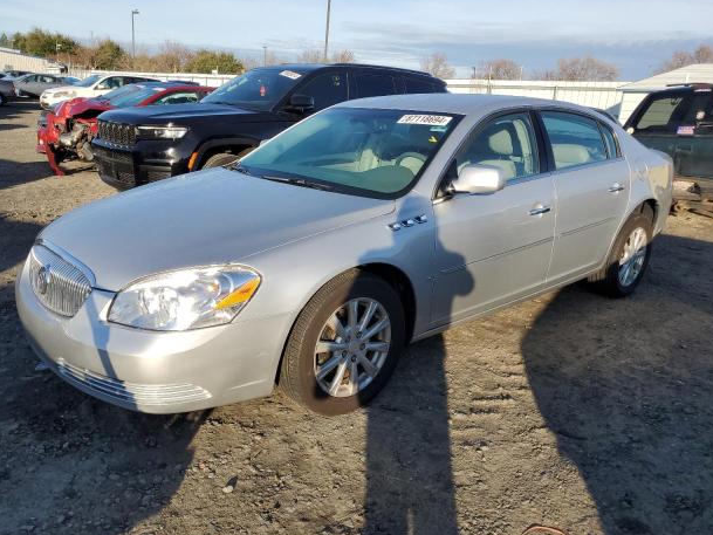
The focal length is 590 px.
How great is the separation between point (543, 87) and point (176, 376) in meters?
21.7

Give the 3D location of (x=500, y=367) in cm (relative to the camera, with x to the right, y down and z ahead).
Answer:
(92, 64, 381)

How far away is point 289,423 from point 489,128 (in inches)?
85.7

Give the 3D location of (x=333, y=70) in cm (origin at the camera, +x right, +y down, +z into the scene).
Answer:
(-28, -239, 720)

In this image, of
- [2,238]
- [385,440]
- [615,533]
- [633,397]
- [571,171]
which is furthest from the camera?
[2,238]

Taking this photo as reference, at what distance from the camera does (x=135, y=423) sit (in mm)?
3010

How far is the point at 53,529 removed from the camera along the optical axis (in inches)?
91.1

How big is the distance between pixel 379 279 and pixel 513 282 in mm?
1193

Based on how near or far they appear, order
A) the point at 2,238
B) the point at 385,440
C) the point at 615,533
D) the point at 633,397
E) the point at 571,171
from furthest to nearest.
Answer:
the point at 2,238
the point at 571,171
the point at 633,397
the point at 385,440
the point at 615,533

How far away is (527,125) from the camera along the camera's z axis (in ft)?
13.2

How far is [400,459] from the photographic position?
2830mm

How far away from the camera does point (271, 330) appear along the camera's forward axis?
8.85 ft

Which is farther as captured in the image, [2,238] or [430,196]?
[2,238]

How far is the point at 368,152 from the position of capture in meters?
3.82

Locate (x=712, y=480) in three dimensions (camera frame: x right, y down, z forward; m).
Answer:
(1.66, 0.99, 2.77)

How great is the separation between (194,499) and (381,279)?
1.37m

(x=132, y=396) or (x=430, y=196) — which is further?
(x=430, y=196)

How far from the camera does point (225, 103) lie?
7.23 metres

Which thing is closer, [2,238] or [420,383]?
[420,383]

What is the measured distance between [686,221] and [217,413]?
25.3 feet

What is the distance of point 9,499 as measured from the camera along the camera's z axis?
2453 millimetres

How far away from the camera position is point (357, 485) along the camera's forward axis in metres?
2.66

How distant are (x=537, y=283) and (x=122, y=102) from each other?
933 cm
